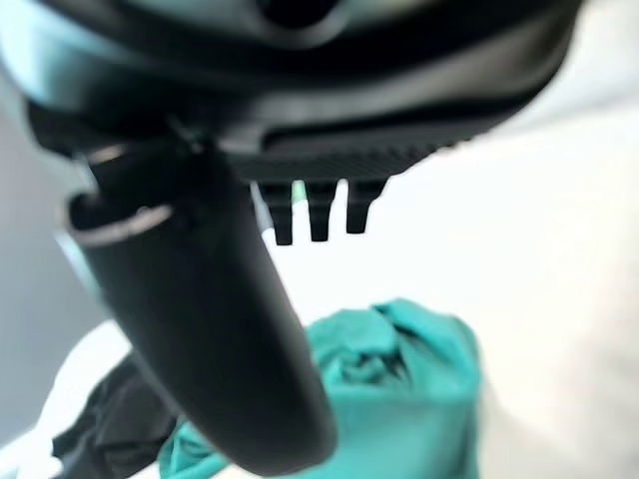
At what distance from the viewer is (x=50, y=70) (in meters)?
0.044

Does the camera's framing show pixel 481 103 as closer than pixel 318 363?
Yes

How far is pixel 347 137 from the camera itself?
2.40 inches

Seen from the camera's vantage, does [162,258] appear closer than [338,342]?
Yes

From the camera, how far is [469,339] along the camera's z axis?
27.5cm

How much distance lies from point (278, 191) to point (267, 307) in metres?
0.076

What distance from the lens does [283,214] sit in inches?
5.61

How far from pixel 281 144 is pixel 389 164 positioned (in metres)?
0.030

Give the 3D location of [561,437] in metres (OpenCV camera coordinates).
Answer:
(0.198, 0.153, 0.243)

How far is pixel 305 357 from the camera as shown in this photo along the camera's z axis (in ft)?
0.207

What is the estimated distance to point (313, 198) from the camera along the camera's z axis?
0.138m

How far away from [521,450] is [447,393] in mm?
86

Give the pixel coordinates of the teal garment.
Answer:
(399, 384)

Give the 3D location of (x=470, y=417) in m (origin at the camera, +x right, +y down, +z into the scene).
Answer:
(0.109, 0.120, 0.216)

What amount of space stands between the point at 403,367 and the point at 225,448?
23.1 cm

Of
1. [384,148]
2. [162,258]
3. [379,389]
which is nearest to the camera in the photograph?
[162,258]

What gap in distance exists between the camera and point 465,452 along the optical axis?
21.1 cm

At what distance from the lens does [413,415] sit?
0.221 m
